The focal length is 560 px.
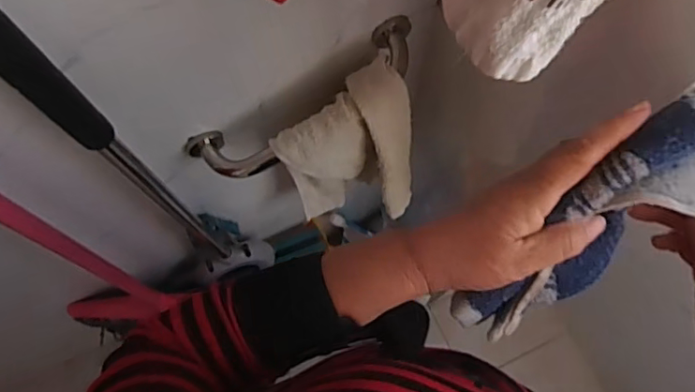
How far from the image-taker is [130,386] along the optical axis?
341 millimetres

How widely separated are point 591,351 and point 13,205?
1253 mm

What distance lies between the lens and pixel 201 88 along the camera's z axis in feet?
2.430

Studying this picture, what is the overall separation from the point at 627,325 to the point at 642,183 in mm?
1143

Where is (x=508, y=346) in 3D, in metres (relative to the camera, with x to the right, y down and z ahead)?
(0.393, 0.368, 1.371)

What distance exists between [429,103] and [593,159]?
0.588m

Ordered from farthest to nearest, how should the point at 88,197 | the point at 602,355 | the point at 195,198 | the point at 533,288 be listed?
the point at 602,355 → the point at 195,198 → the point at 88,197 → the point at 533,288

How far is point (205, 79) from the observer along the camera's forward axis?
29.16 inches

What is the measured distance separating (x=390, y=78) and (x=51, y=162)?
0.387 m

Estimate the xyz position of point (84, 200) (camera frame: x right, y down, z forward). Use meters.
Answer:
(-0.332, 0.005, 0.709)

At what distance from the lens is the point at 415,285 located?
365 mm

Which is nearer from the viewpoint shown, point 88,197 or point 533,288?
point 533,288

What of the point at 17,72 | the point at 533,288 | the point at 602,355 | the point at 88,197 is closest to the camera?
the point at 533,288

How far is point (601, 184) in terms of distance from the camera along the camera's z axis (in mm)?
336

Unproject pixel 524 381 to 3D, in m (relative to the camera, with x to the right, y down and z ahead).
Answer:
(0.428, 0.446, 1.352)

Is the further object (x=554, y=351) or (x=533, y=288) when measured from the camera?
(x=554, y=351)

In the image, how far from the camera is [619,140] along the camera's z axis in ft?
1.083

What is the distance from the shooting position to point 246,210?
1.071 meters

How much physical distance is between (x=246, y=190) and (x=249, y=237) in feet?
0.357

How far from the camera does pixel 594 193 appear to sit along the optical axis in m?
0.340

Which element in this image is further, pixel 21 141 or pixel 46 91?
pixel 21 141

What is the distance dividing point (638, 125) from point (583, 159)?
0.036m

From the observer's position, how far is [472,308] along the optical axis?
392mm
